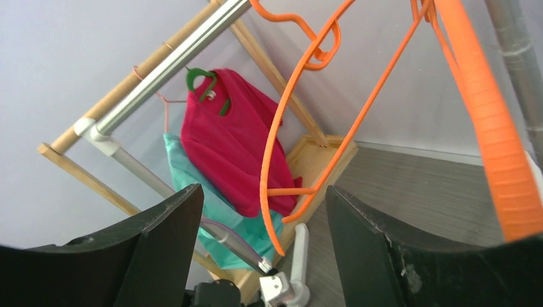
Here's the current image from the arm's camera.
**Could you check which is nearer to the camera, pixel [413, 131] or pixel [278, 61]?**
pixel [413, 131]

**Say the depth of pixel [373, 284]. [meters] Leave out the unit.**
0.084

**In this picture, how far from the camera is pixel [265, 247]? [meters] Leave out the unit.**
0.704

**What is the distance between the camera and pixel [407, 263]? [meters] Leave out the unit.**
0.064

